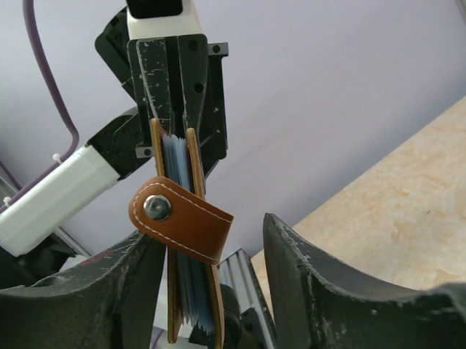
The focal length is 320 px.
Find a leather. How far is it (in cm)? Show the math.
Pixel: (194, 229)
Opposite edges: (136, 193), (223, 244)
Size in pixels = √((223 − 136)² + (244 − 193)²) = 101 px
True size ≈ 3.8 cm
Depth = focal length × true size / size in pixels = 320 × 3.8 / 101 = 12.0 cm
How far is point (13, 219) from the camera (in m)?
0.367
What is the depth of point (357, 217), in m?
0.610
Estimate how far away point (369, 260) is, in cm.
51.0
